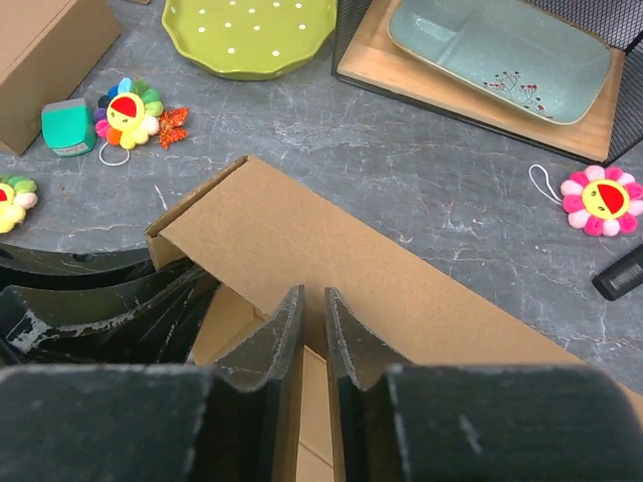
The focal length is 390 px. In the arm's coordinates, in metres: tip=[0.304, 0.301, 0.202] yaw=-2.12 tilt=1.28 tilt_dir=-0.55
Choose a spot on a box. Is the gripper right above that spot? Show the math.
Box: pixel (52, 39)
Where the gripper would land: (314, 297)
Error right in the image ~ -0.249 m
Error up in the image ~ 0.283 m
Image right, in the arm's axes = (cos(yaw), sin(yaw)) = (cos(-2.12), sin(-2.12)) = (-0.522, -0.853)
Image up, in the arm's axes = (-sin(yaw), cos(yaw)) = (0.853, -0.522)
Move = error right * image right + error up * image up = -0.249 * (-0.522, -0.853) + 0.283 * (0.853, -0.522) = (0.371, 0.065) m
Goal = tip + move = (0.304, 0.301) + (0.371, 0.065) = (0.675, 0.366) m
Length of the move = sqrt(0.371**2 + 0.065**2) = 0.377 m
Lined up (within 0.02 m)? 0.377 >= 0.02, so no
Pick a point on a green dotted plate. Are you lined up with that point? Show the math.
Green dotted plate: pixel (239, 39)
Where the gripper would land: (314, 297)
Error right in the image ~ -0.085 m
Error up in the image ~ 0.338 m
Image right, in the arm's axes = (cos(yaw), sin(yaw)) = (cos(-2.12), sin(-2.12)) = (-0.522, -0.853)
Image up, in the arm's axes = (-sin(yaw), cos(yaw)) = (0.853, -0.522)
Move = error right * image right + error up * image up = -0.085 * (-0.522, -0.853) + 0.338 * (0.853, -0.522) = (0.333, -0.104) m
Goal = tip + move = (0.304, 0.301) + (0.333, -0.104) = (0.637, 0.197) m
Length of the move = sqrt(0.333**2 + (-0.104)**2) = 0.349 m
Lined up (within 0.02 m)? 0.349 >= 0.02, so no
